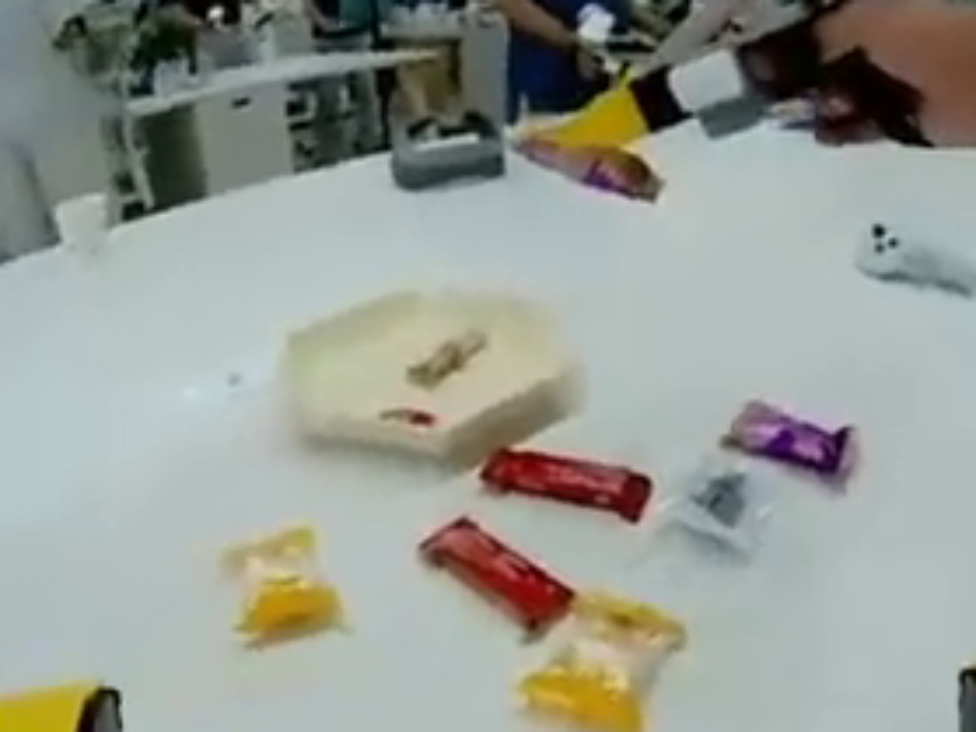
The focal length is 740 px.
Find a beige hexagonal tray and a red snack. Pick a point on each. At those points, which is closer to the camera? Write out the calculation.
Beige hexagonal tray: pixel (348, 366), depth: about 54.9 cm
Red snack: pixel (501, 576), depth: about 34.2 cm
Depths: 34.2 < 54.9
Answer: red snack
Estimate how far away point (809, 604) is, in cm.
32.9
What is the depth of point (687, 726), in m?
0.274
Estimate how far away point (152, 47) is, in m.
2.736
